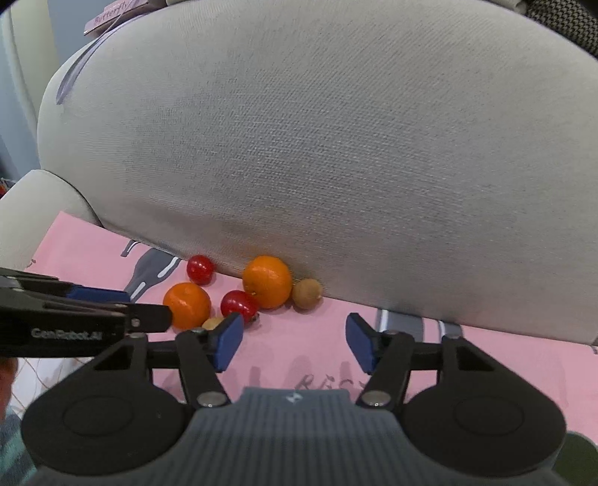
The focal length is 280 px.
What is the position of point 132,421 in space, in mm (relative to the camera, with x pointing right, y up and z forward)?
(-36, -37, 45)

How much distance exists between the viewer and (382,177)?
0.595ft

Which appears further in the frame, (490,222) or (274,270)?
(274,270)

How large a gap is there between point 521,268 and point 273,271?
0.21 metres

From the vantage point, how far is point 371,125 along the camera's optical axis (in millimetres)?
168

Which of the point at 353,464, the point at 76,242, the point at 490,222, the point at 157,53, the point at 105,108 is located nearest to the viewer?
the point at 353,464

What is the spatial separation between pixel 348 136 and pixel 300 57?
0.224 feet

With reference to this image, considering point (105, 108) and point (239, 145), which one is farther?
point (105, 108)

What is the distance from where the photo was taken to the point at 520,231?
158mm

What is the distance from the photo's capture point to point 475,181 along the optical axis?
0.16 m

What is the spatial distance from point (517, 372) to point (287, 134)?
0.27 meters

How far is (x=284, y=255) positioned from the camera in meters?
0.24

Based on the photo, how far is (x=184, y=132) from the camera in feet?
0.71

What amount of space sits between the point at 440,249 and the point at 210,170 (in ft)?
0.65

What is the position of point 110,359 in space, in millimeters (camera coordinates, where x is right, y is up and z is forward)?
(-57, -32, 67)

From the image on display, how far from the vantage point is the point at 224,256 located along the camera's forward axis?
27.0 cm

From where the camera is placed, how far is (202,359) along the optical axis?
0.247 feet

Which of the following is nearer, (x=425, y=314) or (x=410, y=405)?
(x=410, y=405)

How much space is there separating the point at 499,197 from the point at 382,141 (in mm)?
93

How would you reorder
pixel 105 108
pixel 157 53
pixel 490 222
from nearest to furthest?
pixel 490 222, pixel 157 53, pixel 105 108

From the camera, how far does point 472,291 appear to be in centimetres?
19.4

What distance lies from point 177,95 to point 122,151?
0.350 feet

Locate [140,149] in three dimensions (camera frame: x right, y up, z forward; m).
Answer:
(-0.163, 0.107, 0.244)
